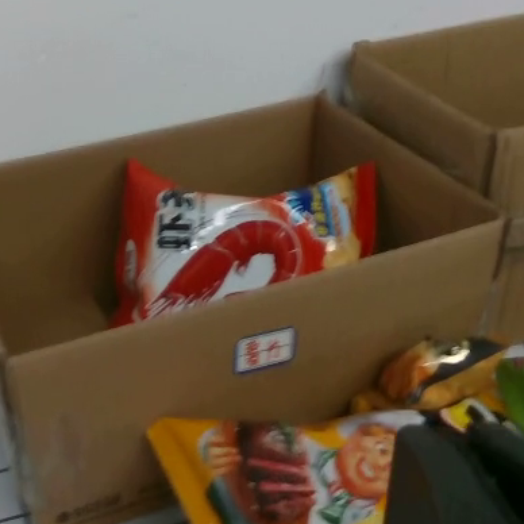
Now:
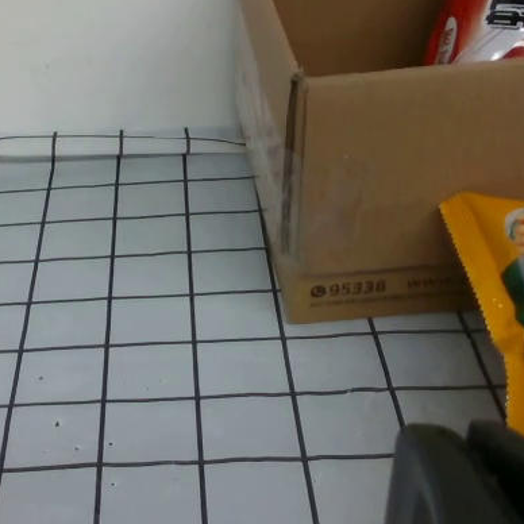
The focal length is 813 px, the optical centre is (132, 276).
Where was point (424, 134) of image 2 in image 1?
[122, 382]
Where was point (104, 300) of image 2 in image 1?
out of view
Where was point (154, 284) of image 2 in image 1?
out of view
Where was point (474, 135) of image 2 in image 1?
[161, 374]
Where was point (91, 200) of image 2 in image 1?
out of view
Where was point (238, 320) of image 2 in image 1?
out of view
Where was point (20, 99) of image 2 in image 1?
out of view
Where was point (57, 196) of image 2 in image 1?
out of view
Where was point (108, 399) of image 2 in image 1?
out of view
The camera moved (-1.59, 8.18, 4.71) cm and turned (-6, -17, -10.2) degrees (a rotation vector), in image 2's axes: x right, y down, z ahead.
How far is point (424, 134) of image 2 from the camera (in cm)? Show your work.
In image 1: (122, 382)
Lens distortion: small
Corrected for the turn = (122, 382) rotated by (6, 17, 10.2) degrees = (356, 317)
Shift in y = 317 - 134 = 183 px
Pixels from centre = 317 - 276 = 41 px
Depth = (focal length * move down - pixels from centre * move ahead) / shift = (813 * 8.18 - 41 * 4.71) / 183 = (6650.34 - 193.11) / 183 = 6457.23 / 183 = 35.3 cm
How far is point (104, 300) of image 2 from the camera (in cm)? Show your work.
In image 1: out of view, so can't triangulate
Estimated depth ~ 45.8 cm
